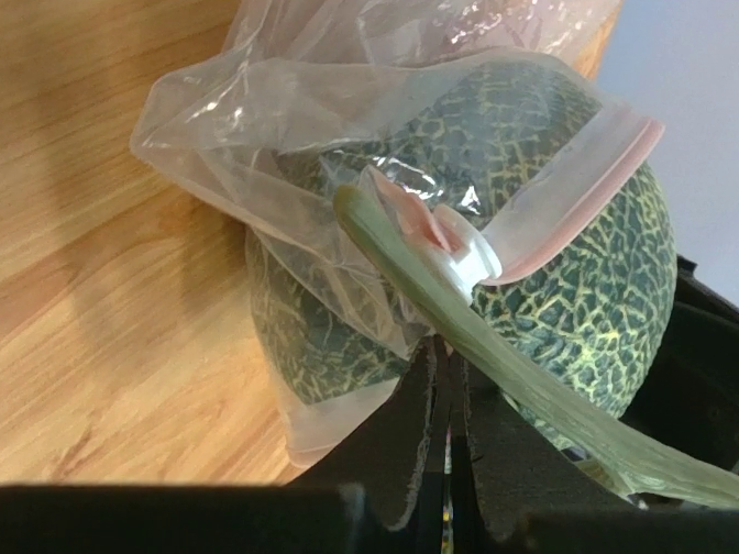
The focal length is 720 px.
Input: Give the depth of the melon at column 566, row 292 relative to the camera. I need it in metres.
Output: approx. 0.152 metres
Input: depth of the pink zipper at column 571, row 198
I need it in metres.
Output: approx. 0.149 metres
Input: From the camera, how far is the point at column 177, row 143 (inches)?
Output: approx. 6.4 inches
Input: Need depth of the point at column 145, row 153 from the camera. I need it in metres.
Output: approx. 0.164 metres
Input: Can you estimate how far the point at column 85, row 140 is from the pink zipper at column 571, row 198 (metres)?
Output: approx. 0.100 metres
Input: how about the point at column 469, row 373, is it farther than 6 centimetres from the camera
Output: yep
